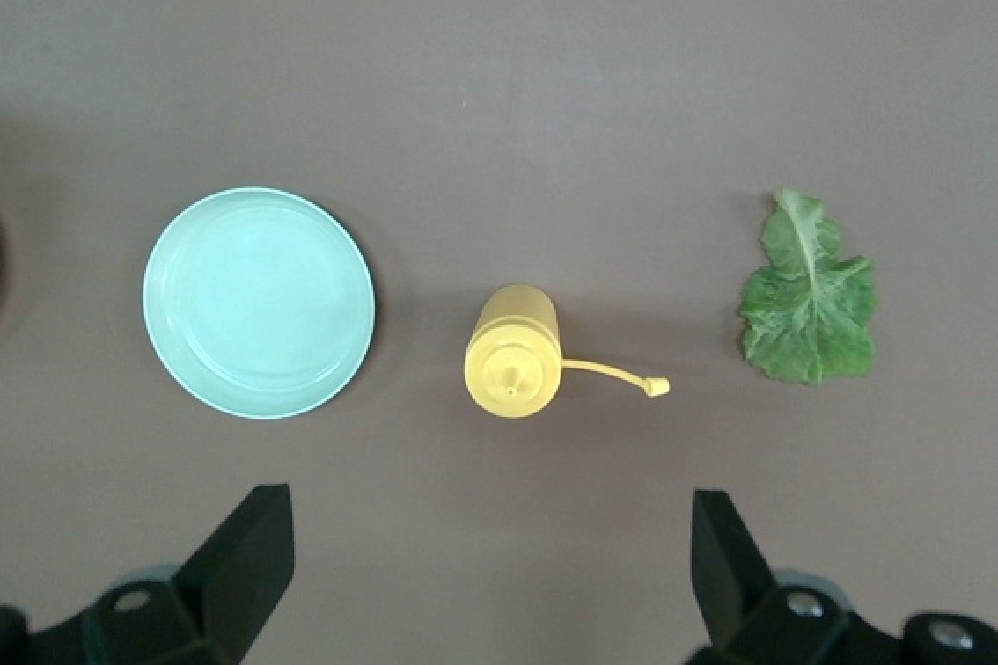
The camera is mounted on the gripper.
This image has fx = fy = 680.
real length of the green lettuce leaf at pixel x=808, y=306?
6.2 in.
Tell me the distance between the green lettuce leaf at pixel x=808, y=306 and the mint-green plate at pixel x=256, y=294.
I'd say 18.7 in.
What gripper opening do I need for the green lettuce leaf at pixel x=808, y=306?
Best guess: 4.3 in.
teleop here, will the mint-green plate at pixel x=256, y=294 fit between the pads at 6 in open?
No.
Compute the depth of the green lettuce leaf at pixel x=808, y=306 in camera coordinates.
The camera is 22.5 in from the green lettuce leaf at pixel x=808, y=306.
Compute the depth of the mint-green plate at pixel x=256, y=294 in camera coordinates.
Estimated at 23.3 in.
